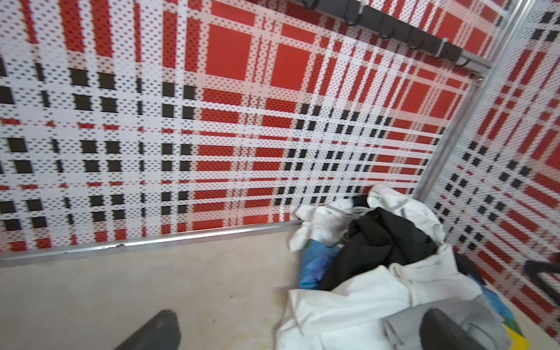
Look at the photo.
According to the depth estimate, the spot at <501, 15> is 59.5 cm from the camera.
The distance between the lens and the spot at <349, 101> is 57.1 cm.
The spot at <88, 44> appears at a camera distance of 36.0 cm.
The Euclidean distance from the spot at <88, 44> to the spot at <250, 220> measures 43.8 cm.
